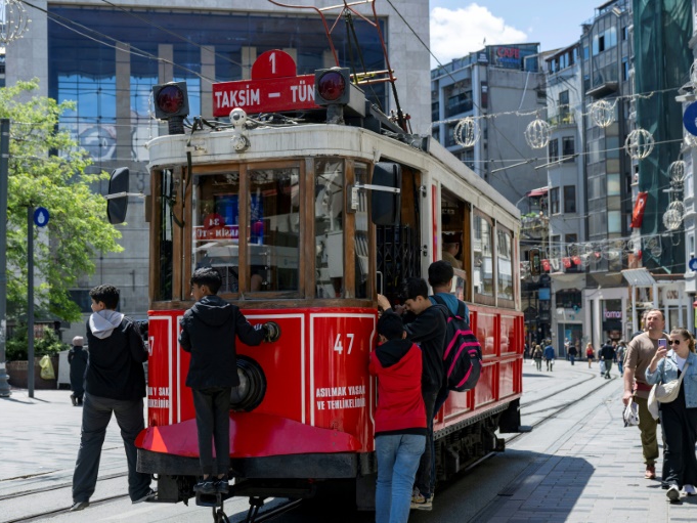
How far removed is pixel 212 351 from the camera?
7.53m

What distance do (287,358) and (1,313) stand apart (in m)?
22.8

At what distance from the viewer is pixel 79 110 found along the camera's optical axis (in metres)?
53.4

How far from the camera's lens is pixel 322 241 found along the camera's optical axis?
8102 millimetres

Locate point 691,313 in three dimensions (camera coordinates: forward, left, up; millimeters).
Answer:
(57149, -17259, -2627)

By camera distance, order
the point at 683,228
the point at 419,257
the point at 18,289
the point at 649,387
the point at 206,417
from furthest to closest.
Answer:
the point at 683,228
the point at 18,289
the point at 649,387
the point at 419,257
the point at 206,417

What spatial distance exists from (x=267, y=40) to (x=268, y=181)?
47.4 meters

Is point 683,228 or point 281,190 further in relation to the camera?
point 683,228

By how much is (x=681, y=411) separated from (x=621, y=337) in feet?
219

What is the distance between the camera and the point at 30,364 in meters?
29.6

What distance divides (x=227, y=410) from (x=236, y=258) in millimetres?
1179

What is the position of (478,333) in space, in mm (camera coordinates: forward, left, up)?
(11099, -1270, -700)

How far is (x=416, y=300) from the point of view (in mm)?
7987

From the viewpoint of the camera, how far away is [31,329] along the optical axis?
29440 mm

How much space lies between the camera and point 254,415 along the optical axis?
313 inches

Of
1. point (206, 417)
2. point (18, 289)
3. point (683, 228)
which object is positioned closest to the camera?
point (206, 417)

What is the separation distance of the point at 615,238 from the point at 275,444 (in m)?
65.5

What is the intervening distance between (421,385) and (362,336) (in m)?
0.62

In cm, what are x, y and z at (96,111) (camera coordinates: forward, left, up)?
(5343, 1184, 707)

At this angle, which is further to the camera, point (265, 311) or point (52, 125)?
point (52, 125)

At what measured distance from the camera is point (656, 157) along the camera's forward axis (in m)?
62.7

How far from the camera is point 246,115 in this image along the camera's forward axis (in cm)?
845

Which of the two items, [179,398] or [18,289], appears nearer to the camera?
[179,398]
